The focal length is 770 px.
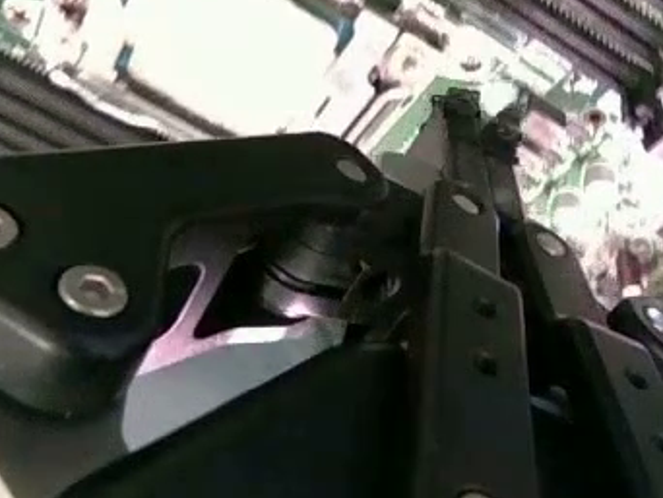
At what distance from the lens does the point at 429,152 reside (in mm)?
142

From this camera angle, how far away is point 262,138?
4.31 inches

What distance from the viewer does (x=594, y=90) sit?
0.17m

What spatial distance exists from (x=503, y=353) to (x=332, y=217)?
0.109ft

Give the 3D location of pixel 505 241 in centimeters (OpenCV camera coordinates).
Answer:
(2.8, -0.1, 12.3)

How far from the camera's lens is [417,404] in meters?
0.07

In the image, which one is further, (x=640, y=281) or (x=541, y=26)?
(x=640, y=281)

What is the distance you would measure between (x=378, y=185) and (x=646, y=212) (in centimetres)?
10.5

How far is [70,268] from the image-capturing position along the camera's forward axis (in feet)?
0.25

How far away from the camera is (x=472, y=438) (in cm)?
7.1

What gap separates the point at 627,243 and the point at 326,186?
0.407 ft

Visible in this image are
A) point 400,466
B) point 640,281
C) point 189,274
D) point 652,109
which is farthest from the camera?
point 640,281

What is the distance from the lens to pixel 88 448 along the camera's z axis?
7.4 cm

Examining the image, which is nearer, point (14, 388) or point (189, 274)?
point (14, 388)

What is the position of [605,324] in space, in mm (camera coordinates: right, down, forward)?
(40, 11, 111)

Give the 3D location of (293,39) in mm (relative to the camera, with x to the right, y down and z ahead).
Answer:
(-8, -46, 167)

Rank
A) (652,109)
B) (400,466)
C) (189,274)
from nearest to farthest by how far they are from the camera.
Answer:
(400,466) < (189,274) < (652,109)

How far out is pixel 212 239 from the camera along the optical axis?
94mm

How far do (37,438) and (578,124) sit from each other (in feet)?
0.46

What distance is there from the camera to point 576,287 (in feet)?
0.37

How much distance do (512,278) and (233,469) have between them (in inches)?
2.41

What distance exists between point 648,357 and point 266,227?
5.1cm
